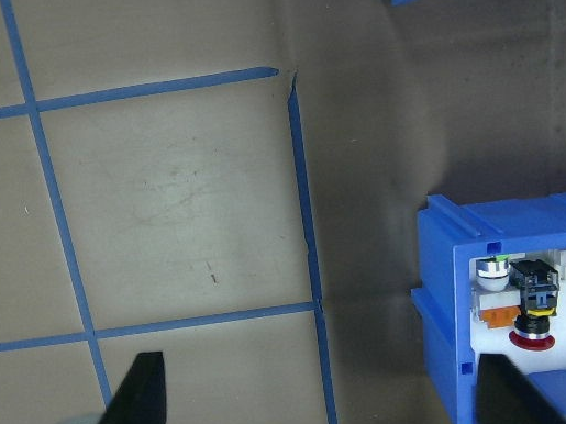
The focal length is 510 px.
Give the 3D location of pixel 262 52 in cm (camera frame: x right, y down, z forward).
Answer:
(-1.9, -14.5, 45.7)

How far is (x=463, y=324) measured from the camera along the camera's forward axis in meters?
0.382

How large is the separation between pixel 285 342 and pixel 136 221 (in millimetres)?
199

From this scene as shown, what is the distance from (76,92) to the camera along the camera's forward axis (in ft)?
1.525

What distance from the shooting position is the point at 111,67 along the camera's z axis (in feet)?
1.506

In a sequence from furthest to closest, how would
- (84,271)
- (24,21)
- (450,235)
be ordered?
(84,271) → (24,21) → (450,235)

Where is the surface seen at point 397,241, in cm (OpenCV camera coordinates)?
(11.3, 2.9, 50.9)

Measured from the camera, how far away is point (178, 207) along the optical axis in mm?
497

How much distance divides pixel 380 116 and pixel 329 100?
51 millimetres

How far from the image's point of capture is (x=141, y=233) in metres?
0.504

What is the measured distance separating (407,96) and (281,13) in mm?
136

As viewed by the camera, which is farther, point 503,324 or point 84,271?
point 84,271

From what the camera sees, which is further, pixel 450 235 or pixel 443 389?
pixel 443 389

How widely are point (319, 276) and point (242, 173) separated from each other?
131mm

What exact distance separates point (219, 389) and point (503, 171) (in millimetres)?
369

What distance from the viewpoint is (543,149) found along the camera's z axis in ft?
1.592

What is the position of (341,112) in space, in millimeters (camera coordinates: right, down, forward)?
(54, -93, 473)

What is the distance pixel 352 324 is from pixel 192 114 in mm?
268

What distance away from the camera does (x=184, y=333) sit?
53.6cm

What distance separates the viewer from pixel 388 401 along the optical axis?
1.838ft

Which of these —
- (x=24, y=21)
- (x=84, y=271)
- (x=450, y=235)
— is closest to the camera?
(x=450, y=235)

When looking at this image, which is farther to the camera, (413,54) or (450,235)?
(413,54)

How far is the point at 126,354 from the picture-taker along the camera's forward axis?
0.542m
